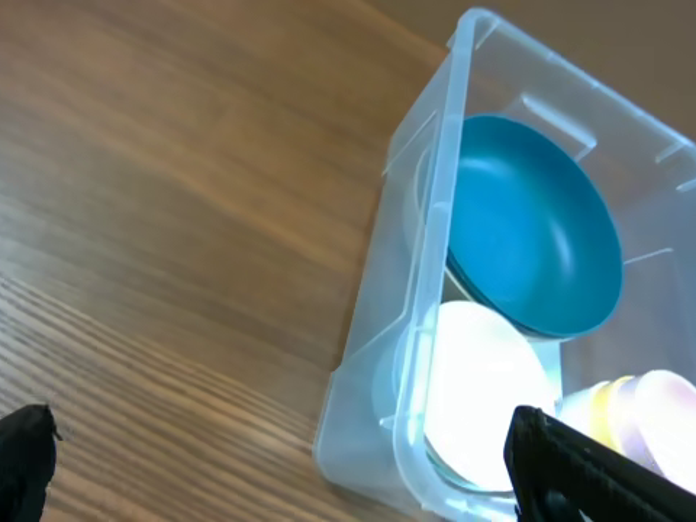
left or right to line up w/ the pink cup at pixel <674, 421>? Right.
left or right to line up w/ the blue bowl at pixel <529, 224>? Right.
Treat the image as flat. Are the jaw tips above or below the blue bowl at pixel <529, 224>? Below.
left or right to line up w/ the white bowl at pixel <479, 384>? Right.
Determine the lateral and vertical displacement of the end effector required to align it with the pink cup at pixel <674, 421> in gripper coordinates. Right by 235 millimetres / down by 136 millimetres.
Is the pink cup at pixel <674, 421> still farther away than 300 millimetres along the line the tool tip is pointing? No.
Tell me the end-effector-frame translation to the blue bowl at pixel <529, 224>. Right by 233 millimetres / down by 91 millimetres / forward by 346 millimetres.
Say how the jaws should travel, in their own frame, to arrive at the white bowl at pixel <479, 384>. Right by 127 millimetres / down by 134 millimetres / forward by 169 millimetres.
